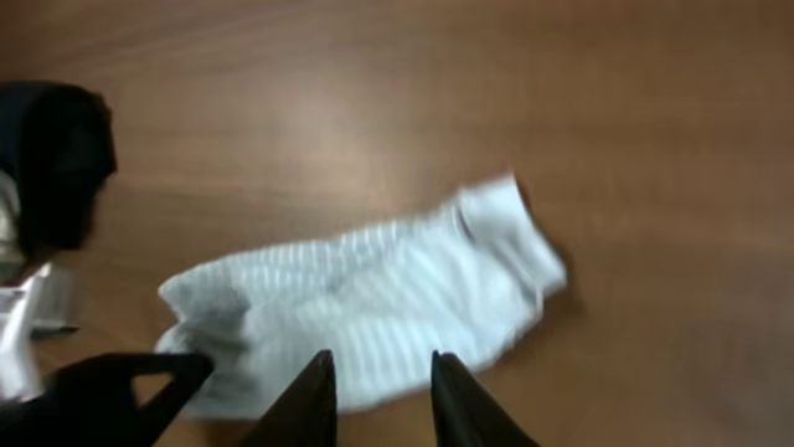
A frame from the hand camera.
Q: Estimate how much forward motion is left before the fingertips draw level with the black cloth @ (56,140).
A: ~301 millimeters
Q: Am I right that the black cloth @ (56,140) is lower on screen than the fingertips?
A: nope
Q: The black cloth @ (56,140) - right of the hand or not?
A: nope
